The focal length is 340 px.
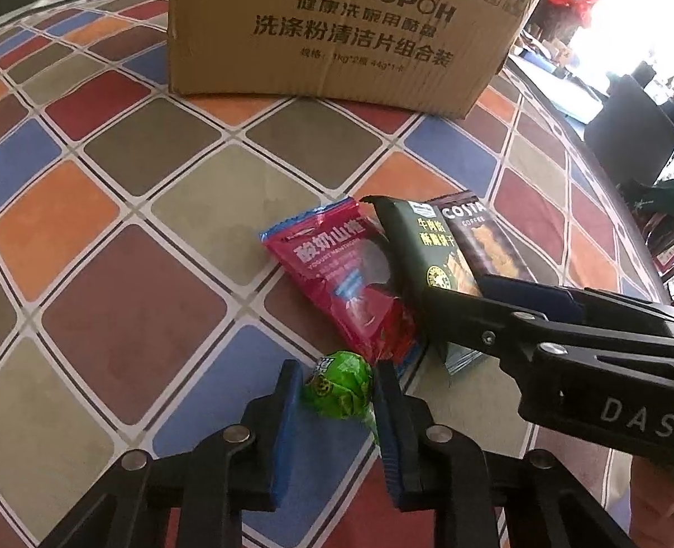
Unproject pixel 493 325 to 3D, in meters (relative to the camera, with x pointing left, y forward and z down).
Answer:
(-0.050, 0.101, 0.016)

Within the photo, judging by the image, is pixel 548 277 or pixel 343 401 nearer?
pixel 343 401

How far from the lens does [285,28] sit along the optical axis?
0.158 metres

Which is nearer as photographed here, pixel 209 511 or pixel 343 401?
pixel 209 511

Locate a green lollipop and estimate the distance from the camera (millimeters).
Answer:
(338, 386), 109 millimeters

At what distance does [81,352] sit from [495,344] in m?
0.154

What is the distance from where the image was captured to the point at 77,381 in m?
0.102

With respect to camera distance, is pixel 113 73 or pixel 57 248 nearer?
pixel 57 248

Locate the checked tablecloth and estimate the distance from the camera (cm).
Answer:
(90, 238), 13.0 cm

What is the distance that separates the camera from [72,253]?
0.124m

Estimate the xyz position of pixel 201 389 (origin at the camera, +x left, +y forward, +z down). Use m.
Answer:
(0.051, 0.116, 0.043)

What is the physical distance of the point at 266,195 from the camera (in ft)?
0.545

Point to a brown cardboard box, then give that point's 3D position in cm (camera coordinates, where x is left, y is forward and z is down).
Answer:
(340,3), at (-0.2, 14.9, -15.2)

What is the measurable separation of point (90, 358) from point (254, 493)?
0.305 ft

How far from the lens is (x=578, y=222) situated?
0.243 metres

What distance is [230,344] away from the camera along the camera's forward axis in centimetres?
12.7

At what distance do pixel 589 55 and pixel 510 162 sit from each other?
3080mm

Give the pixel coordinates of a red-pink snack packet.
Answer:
[340,277]

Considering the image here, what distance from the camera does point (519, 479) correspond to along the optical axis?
0.063m

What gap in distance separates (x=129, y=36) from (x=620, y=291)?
500 millimetres

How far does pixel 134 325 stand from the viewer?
0.120m
